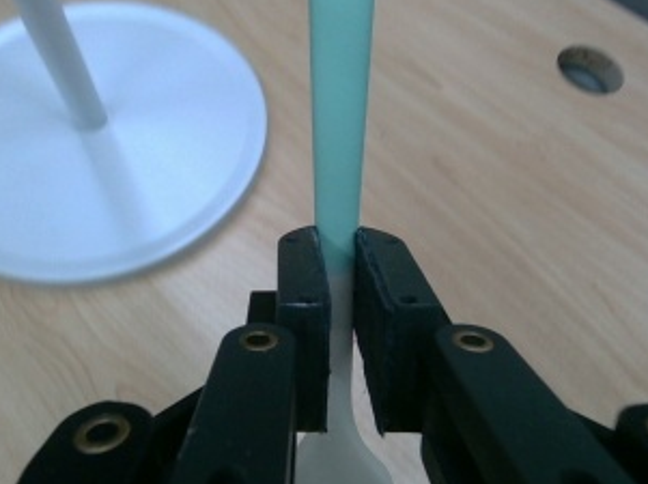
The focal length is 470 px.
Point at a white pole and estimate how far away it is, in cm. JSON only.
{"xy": [41, 13], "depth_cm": 20.8}
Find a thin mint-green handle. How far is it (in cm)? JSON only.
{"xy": [336, 175], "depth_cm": 9.0}
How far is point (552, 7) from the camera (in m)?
0.371
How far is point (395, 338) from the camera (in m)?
0.076
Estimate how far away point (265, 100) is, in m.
0.308
